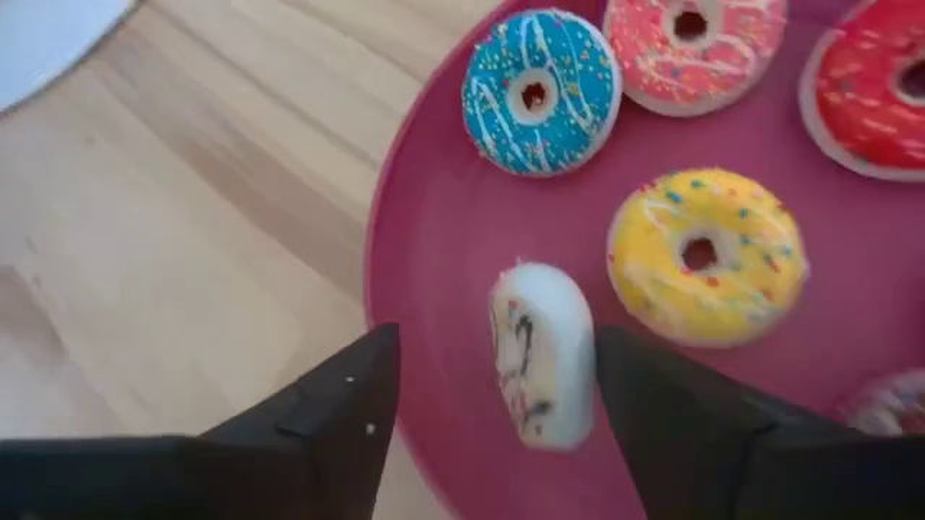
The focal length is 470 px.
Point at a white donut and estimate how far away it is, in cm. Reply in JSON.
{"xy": [542, 351], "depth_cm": 11.5}
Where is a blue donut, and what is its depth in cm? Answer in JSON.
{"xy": [539, 91], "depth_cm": 14.3}
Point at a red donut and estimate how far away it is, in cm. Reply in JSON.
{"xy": [875, 87], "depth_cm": 11.4}
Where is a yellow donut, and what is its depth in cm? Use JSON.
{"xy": [706, 256], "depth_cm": 12.8}
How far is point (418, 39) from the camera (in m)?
0.19
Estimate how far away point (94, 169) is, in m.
0.24
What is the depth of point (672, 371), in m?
0.08
